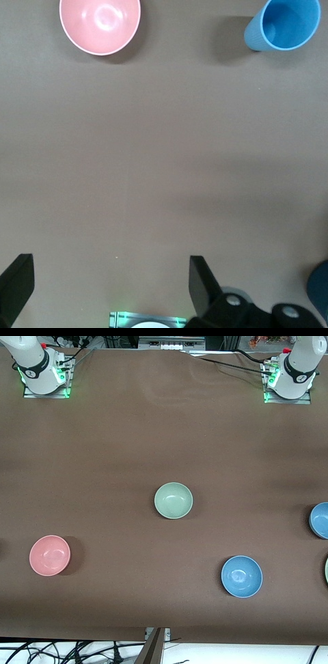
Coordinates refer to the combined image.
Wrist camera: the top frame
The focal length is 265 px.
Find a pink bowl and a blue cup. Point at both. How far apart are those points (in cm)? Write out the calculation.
Pink bowl: at (100, 23), depth ≈ 47.6 cm
Blue cup: at (283, 26), depth ≈ 44.6 cm
Difference in the image plane ≈ 31.6 cm
Depth difference = 47.6 - 44.6 = 3.0 cm
Straight-line distance = √(difference in the image plane² + depth difference²) = √(31.6² + 3.0²) = 31.7 cm
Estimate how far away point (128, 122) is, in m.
0.532
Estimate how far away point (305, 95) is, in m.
0.500
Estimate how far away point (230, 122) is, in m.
0.522
